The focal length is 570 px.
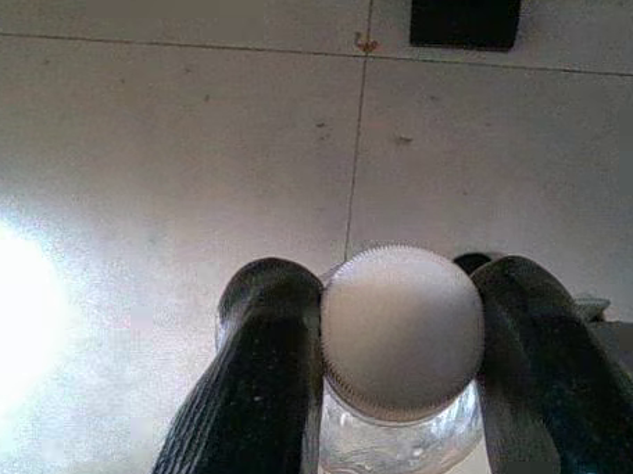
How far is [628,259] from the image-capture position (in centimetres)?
61.1

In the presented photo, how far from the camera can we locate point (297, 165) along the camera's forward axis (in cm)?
68.1

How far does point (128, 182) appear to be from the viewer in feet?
2.390

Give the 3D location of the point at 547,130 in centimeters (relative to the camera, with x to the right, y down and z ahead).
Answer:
(26.2, -12.0, 62.0)

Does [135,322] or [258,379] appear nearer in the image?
[258,379]

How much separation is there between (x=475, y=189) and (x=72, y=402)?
587 mm

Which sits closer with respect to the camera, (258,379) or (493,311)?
(258,379)

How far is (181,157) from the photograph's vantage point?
28.01 inches

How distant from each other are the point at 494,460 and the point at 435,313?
0.024m

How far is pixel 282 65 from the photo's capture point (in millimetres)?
681

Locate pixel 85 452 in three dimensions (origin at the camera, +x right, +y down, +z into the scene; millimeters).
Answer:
(-307, 288, 756)

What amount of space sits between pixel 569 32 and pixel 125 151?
54.6 centimetres

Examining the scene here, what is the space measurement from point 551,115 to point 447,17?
6.28 inches

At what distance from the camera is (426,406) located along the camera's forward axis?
8.3 centimetres

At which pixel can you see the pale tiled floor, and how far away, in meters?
(118, 137), 0.730 meters

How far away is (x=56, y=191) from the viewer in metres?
0.754

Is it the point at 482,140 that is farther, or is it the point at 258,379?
the point at 482,140

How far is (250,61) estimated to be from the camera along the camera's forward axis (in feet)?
2.260

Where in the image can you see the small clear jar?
[401, 352]
